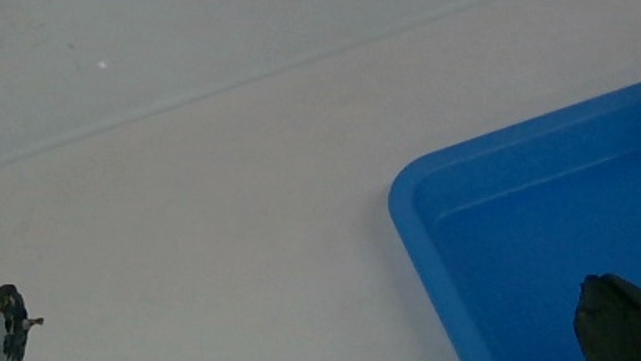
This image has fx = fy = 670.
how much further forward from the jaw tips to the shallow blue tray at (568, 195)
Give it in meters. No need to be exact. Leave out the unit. 0.23
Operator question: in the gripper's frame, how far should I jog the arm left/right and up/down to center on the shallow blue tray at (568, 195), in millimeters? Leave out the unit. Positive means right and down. 170, 138
